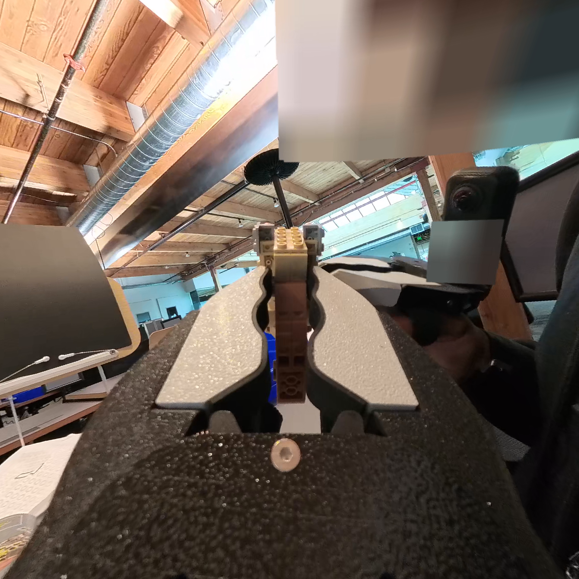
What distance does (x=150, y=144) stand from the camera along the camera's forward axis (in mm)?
2189

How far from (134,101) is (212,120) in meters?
0.974

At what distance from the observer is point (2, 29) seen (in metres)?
1.774

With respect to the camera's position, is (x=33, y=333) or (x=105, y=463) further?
(x=33, y=333)

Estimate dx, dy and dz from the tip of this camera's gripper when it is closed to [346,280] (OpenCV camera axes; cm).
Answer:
(3.7, 0.5, 1.4)

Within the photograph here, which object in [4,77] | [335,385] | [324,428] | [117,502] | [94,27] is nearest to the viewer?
[117,502]

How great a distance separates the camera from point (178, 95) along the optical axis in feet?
6.135

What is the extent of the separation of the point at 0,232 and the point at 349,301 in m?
0.922

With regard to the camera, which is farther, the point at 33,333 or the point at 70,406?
the point at 70,406

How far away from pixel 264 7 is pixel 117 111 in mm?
1907

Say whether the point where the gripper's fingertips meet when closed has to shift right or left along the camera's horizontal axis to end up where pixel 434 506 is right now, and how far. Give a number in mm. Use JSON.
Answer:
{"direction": "right", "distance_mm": 26}

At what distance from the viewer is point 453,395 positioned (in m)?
0.065

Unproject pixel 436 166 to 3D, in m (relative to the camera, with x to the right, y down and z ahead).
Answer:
(0.865, -0.727, 1.433)

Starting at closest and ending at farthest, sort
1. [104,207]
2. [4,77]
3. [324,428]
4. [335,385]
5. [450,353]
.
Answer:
[335,385] → [324,428] → [450,353] → [4,77] → [104,207]

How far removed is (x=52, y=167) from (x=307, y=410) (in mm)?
4273

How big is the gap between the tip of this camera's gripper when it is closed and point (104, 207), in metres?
3.700

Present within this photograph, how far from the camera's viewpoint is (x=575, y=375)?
13.1cm

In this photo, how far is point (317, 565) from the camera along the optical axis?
0.120 feet

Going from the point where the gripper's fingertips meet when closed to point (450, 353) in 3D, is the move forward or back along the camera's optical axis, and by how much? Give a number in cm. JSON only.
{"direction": "forward", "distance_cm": 5.2}

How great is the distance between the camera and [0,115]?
2.343 meters

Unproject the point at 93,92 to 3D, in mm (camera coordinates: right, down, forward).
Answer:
(-1870, -1879, 2313)

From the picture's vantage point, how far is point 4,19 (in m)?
1.729

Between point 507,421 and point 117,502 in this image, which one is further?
point 507,421

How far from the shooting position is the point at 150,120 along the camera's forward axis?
2091mm

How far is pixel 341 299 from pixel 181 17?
263.2 cm

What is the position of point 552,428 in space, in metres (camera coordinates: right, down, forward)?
(0.143, 0.076, 0.133)

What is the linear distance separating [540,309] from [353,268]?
11.283 ft
